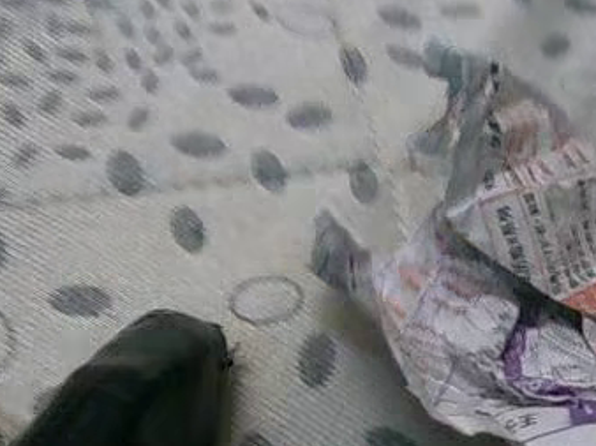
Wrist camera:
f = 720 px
The estimated depth of the crumpled paper wrapper at pixel [577, 318] from the camera is 9.8 cm.
When point [570, 422] and point [302, 9] are compared by distance to the camera, the closer is point [570, 422].
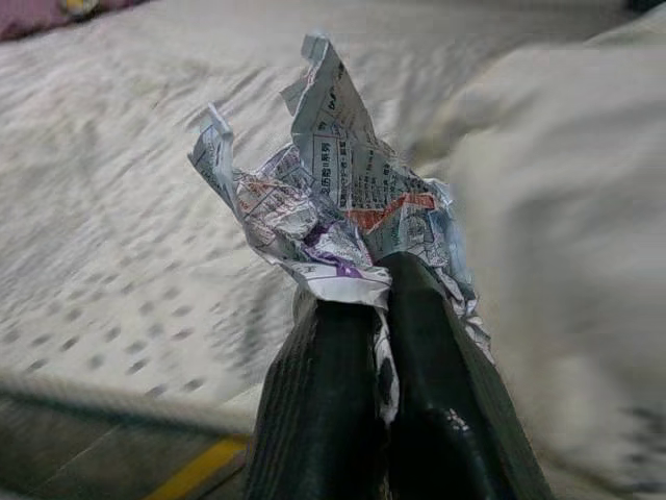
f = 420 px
The estimated depth of the crumpled paper at pixel [333, 197] from the camera is 9.9 cm.
When point [177, 113] and point [570, 185] are compared by distance to the camera, the closer is point [570, 185].
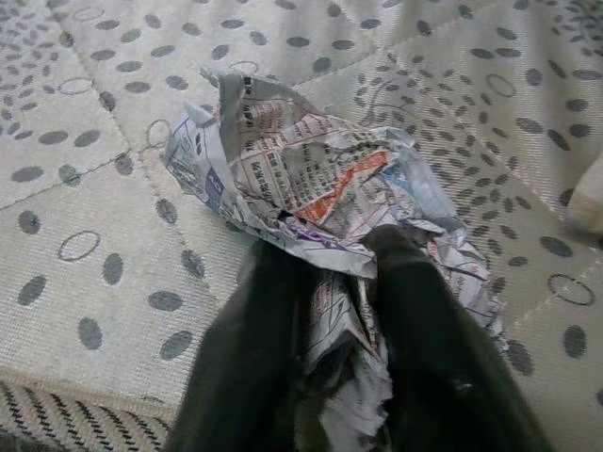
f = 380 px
The estimated depth of the crumpled printed newspaper at pixel [320, 199] from the camera is 10.3 cm.
When point [43, 201] and point [14, 57] are compared by distance to the camera, the closer is point [43, 201].
